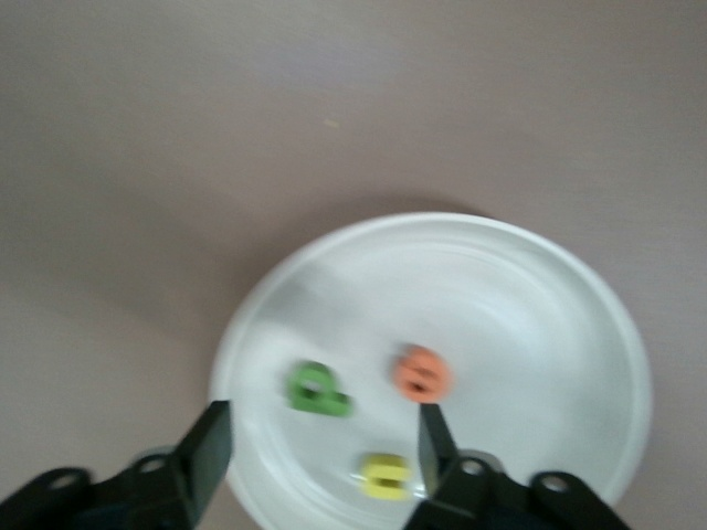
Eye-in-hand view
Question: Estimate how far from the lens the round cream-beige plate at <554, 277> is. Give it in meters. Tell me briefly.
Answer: The camera sees the round cream-beige plate at <554, 277> at a depth of 0.191 m.

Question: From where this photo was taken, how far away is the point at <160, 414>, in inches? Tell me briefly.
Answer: The distance from the camera to the point at <160, 414> is 9.1 in.

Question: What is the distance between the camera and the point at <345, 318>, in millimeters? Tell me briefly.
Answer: The distance between the lens and the point at <345, 318> is 208 mm.

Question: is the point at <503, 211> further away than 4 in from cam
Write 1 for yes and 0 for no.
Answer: 1

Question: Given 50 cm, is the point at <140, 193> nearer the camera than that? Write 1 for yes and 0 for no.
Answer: 1

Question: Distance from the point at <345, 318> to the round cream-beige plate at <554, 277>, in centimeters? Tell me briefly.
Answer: distance from the round cream-beige plate at <554, 277> to the point at <345, 318> is roughly 9.8 cm

